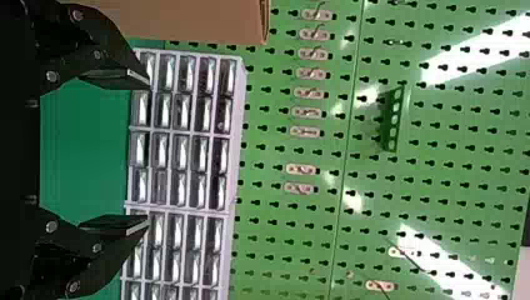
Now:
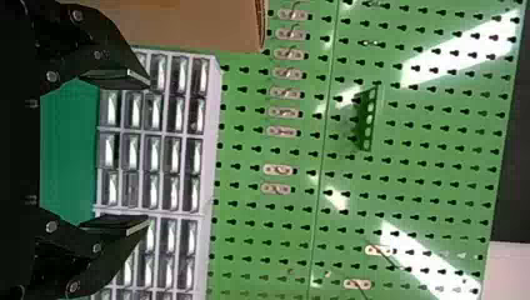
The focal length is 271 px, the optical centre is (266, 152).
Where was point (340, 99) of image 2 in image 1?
[364, 99]
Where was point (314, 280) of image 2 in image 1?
[336, 280]
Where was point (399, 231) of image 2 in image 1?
[424, 234]
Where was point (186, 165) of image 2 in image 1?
[213, 164]
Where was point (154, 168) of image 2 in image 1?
[182, 166]
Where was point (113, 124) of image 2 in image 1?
[143, 124]
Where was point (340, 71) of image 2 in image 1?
[365, 71]
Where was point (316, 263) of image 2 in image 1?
[338, 263]
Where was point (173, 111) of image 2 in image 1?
[201, 111]
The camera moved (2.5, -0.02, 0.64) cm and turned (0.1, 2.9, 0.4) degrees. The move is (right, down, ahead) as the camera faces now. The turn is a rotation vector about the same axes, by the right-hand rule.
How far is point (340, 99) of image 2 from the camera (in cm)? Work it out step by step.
Same point in image 1: (364, 99)
Lens distortion: small
Corrected for the turn = (364, 99) rotated by (-0.1, -2.9, -0.4) degrees = (348, 100)
Disparity in x = 348 - 340 = 8 px, too small to triangulate
Depth: about 73.8 cm
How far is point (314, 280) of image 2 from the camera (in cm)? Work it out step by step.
Same point in image 1: (336, 280)
Lens distortion: small
Corrected for the turn = (336, 280) rotated by (-0.1, -2.9, -0.4) degrees = (322, 279)
Disparity in x = 322 - 314 = 8 px, too small to triangulate
Depth: about 76.0 cm
